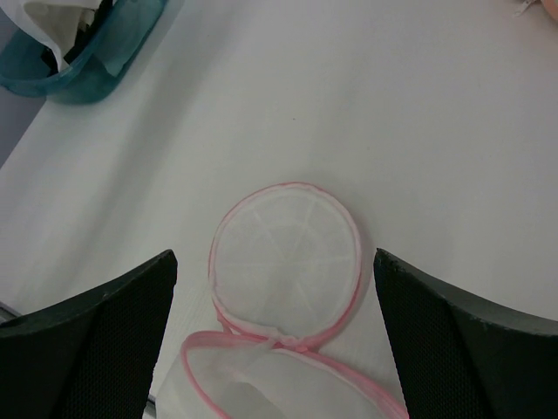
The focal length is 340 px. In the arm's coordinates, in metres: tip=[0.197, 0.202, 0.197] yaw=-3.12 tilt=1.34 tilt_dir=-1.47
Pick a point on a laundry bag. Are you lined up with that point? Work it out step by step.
Laundry bag: pixel (288, 284)
Going straight down, the gripper lands at: (347, 320)
Offset right in the image ~ -0.055 m
Offset up in the image ~ 0.037 m
Image right, in the arm's axes = (cos(yaw), sin(yaw)) = (cos(-3.12), sin(-3.12)) = (-1.000, -0.022)
Image up, in the arm's axes = (-sin(yaw), cos(yaw)) = (0.022, -1.000)
Move = offset right * image right + offset up * image up = -0.055 * (-1.000, -0.022) + 0.037 * (0.022, -1.000) = (0.056, -0.036) m
New position = tip + move = (0.197, 0.202) + (0.056, -0.036) = (0.253, 0.166) m
Distance to move = sqrt(0.056**2 + (-0.036)**2) = 0.067 m
Lined up (within 0.02 m)? 0.067 >= 0.02, so no
